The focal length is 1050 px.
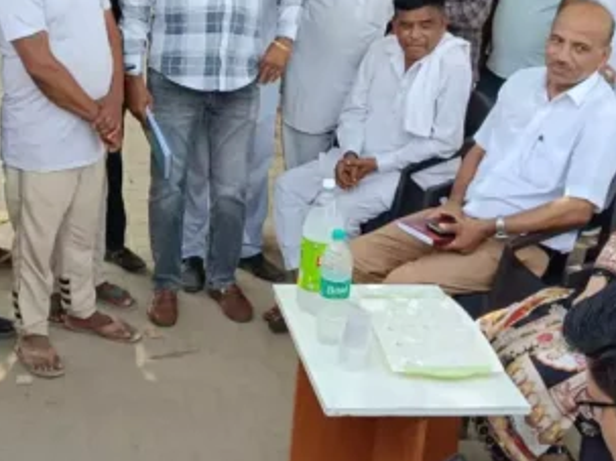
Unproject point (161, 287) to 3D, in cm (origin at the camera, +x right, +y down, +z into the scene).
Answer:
(-61, 24, 431)

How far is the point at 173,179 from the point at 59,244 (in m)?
0.53

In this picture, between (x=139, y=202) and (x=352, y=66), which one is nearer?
(x=352, y=66)

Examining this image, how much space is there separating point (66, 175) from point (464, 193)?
1488 millimetres

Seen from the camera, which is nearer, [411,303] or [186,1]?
[411,303]

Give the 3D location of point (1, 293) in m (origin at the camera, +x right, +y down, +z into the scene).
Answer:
(-1.32, 0.27, 4.40)

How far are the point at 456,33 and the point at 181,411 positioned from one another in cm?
209

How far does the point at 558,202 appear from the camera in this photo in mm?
3643

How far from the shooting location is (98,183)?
3912 mm

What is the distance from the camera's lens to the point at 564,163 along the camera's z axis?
12.2 feet

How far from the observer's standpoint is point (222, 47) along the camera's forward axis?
400cm

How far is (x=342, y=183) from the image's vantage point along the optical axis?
428 centimetres

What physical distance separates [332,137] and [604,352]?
123 inches

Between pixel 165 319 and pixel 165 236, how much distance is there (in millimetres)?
341

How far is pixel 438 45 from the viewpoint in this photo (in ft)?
13.6

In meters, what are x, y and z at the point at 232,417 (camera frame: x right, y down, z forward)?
(-0.27, 0.66, 3.69)

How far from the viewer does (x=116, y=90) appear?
3872mm

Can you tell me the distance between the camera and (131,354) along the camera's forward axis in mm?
4035

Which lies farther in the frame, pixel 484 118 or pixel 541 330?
pixel 484 118

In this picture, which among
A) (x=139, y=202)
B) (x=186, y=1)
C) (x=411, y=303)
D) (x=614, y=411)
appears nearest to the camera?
(x=614, y=411)

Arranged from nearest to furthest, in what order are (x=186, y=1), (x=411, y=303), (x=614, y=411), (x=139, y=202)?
(x=614, y=411), (x=411, y=303), (x=186, y=1), (x=139, y=202)

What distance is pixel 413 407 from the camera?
265 cm

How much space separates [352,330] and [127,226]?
2.47 meters
